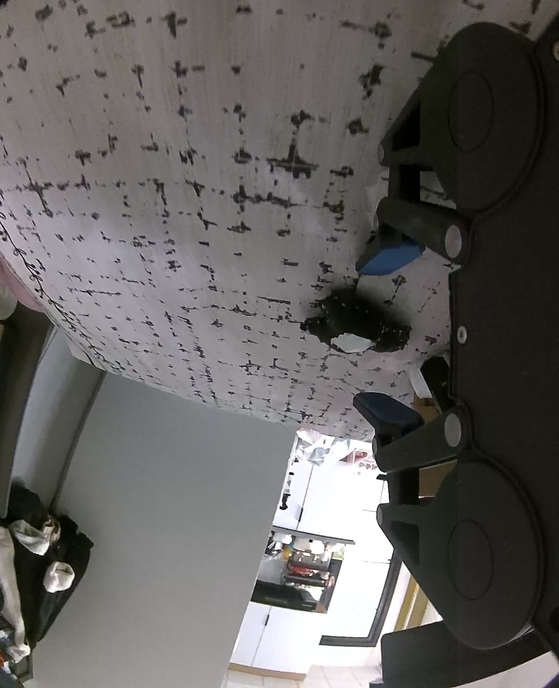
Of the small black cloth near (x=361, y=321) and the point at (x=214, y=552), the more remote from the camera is the point at (x=214, y=552).
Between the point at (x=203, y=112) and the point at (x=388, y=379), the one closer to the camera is the point at (x=203, y=112).
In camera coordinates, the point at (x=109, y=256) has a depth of 17.9 cm.
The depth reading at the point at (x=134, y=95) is 8.8 cm.
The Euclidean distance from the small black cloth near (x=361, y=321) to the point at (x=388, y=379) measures 9.9 cm.
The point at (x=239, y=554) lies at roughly 103.7 cm from the camera.
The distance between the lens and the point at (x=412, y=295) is 16.4 cm.
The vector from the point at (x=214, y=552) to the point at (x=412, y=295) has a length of 127.4 cm.
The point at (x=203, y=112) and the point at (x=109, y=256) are 12.1 cm apart.
